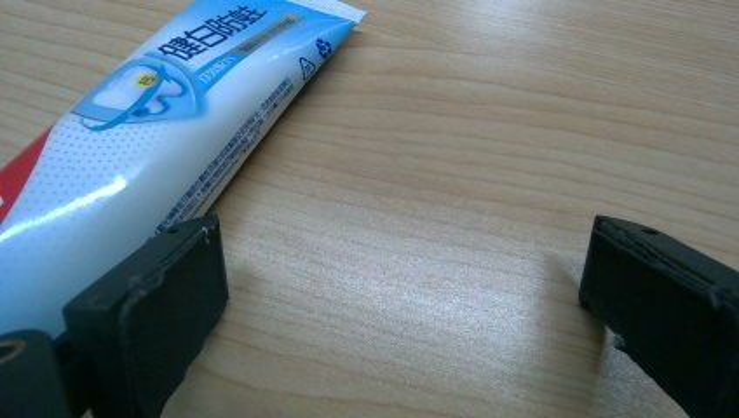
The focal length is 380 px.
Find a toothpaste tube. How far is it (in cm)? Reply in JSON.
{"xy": [126, 169], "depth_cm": 8.5}
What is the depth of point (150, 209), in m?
0.086
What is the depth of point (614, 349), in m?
0.094
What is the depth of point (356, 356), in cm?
9.4
